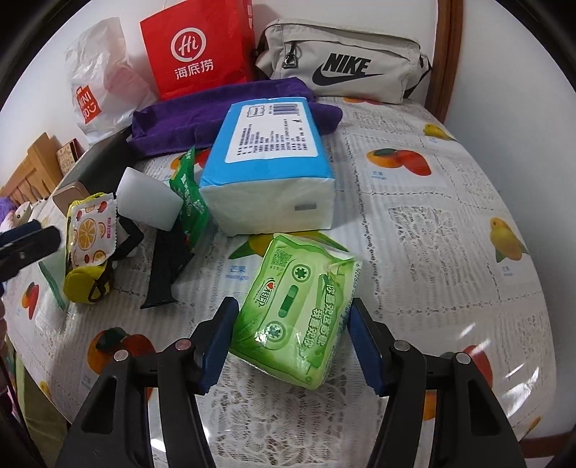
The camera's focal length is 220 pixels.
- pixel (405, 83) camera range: 0.34 m
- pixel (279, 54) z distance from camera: 0.33 m
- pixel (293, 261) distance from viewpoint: 0.11 m
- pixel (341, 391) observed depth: 0.10 m
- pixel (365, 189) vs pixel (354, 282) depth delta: 0.09 m
